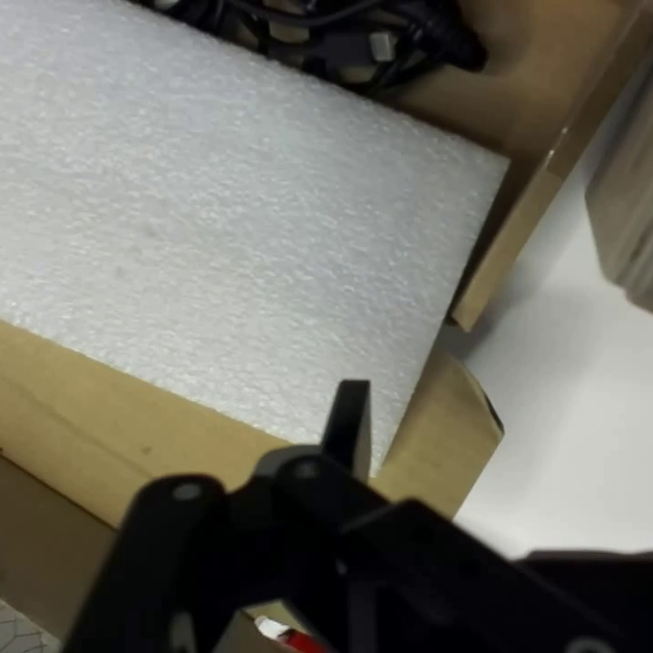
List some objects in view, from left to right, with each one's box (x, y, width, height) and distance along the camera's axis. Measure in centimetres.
1. black cable: [236, 12, 42, 44], 22.8 cm
2. black cable: [342, 47, 72, 48], 22.5 cm

